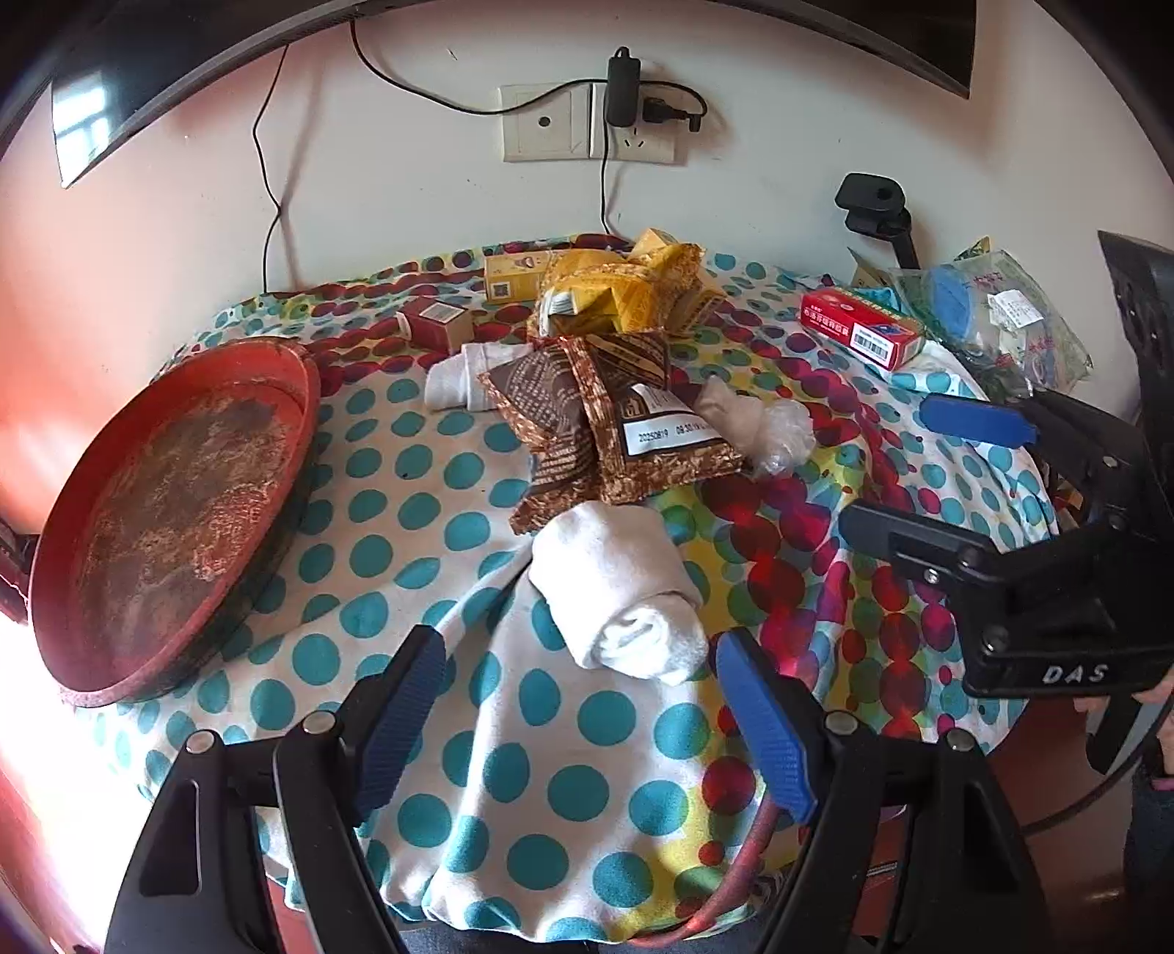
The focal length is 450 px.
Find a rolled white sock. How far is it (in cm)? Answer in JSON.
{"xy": [620, 588], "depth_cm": 15.9}
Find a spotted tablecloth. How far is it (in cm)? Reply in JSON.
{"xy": [411, 507], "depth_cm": 23.9}
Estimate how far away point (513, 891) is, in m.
0.12
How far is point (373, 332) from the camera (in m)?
0.35
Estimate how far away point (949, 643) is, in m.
0.18
